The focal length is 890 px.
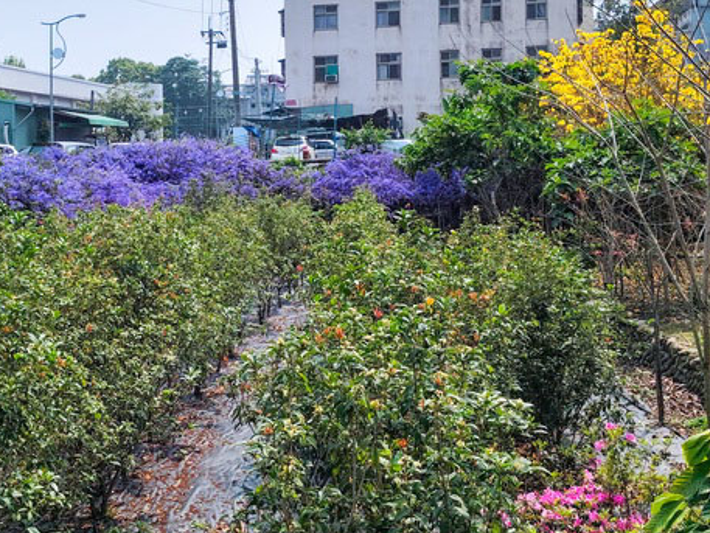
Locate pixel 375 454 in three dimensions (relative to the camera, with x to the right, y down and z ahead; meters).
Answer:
(0.05, 0.53, 2.66)

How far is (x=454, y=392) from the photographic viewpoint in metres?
2.87

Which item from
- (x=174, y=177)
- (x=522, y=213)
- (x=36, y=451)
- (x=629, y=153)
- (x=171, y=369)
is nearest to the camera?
(x=36, y=451)

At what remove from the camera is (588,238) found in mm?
8922

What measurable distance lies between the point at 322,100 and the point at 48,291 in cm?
3167

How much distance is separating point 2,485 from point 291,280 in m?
7.13

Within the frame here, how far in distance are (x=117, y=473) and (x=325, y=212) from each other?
36.2 feet

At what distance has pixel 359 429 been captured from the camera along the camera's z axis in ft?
8.93

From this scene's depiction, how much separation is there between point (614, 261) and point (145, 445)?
4.85 m

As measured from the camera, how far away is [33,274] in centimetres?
416

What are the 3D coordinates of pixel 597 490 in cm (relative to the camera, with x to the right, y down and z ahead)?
(95, 88, 388)

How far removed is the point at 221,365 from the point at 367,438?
5.01m

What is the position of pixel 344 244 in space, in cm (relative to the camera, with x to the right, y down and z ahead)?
(-9, -17, 664)

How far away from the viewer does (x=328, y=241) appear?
7594 mm

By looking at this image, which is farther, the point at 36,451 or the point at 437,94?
the point at 437,94

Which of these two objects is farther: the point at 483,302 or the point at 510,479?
the point at 483,302

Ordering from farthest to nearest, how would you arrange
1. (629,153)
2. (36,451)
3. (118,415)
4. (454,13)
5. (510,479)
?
(454,13) → (629,153) → (118,415) → (36,451) → (510,479)

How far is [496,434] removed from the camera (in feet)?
10.4

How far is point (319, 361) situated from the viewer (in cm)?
285

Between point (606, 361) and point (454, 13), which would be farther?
point (454, 13)

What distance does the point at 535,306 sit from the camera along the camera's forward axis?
5.02 metres

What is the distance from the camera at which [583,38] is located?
906 centimetres

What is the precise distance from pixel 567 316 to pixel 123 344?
228 centimetres
